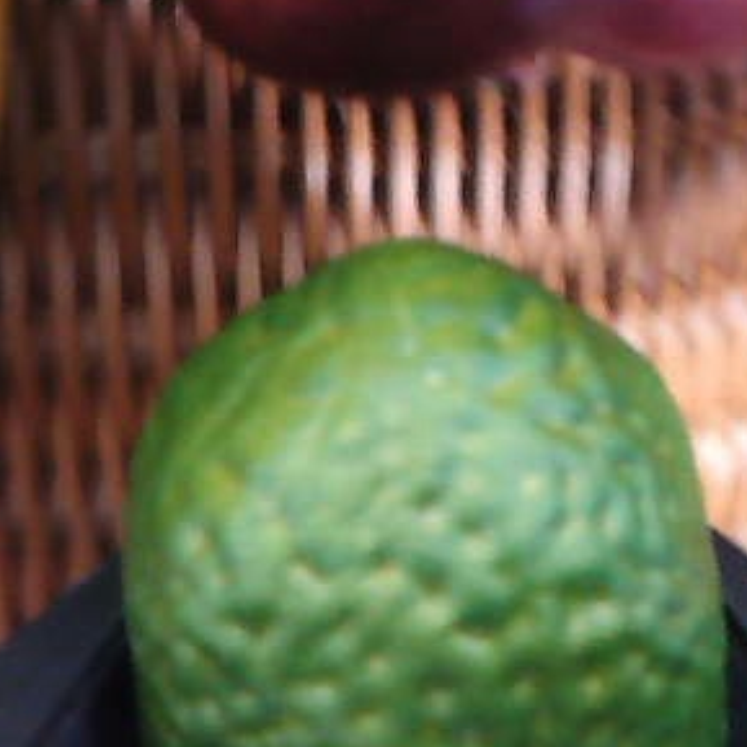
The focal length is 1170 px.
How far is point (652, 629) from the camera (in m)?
0.079
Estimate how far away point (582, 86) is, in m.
0.147
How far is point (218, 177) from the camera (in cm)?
14.4
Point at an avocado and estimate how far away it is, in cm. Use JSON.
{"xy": [425, 588], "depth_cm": 7.4}
